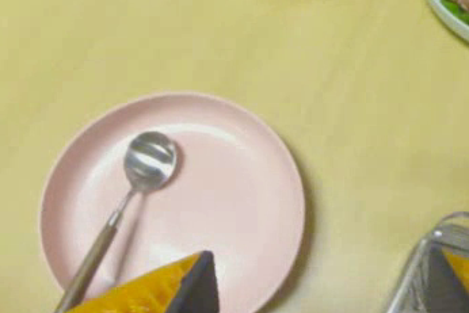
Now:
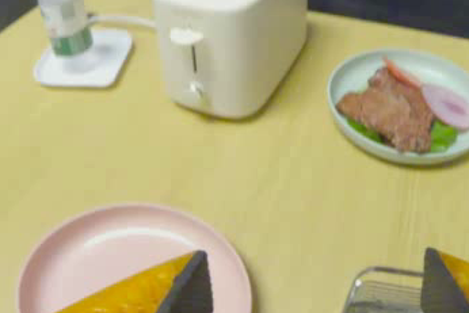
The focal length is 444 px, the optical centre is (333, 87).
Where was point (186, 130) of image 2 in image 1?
[249, 4]
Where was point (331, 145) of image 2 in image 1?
[420, 27]
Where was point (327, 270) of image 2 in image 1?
[402, 183]
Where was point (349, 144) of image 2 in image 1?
[441, 28]
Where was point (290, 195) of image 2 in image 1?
[367, 88]
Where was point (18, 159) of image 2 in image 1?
[59, 48]
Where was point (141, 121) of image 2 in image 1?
out of view
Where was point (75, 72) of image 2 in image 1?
out of view
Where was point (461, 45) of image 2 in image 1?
out of view
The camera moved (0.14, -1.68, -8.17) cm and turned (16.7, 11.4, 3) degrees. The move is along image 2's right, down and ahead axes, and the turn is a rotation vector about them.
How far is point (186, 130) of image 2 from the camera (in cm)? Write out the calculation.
Match in image 1: (249, 4)
Lens distortion: too large to triangulate
Depth by eye ≈ 49.0 cm
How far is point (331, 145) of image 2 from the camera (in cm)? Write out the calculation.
Match in image 1: (420, 27)
Lens distortion: too large to triangulate
Depth by eye ≈ 48.8 cm
